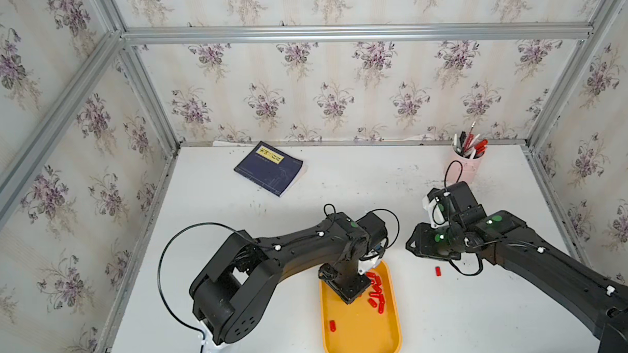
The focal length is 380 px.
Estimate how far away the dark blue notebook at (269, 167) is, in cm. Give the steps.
Endpoints: (259, 185), (279, 149)
Real size ≈ 12.8 cm
Size in the image = √((279 - 259)² + (185 - 149)²) = 41 px
Depth = focal length · real size / size in the image = 380 · 12.8 / 41 = 118.6 cm
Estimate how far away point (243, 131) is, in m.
1.236
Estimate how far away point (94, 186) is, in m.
0.892
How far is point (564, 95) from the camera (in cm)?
110.0
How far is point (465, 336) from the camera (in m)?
0.852
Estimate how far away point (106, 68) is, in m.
0.870
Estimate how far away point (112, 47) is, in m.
0.894
